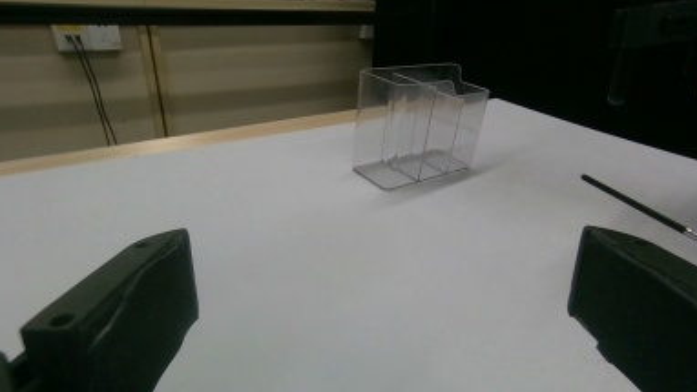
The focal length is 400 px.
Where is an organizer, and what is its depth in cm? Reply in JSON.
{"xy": [418, 108], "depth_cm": 34.9}
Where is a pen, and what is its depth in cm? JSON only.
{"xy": [666, 221], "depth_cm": 36.3}
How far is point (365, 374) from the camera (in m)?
0.204
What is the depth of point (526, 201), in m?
0.381
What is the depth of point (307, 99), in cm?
176.0
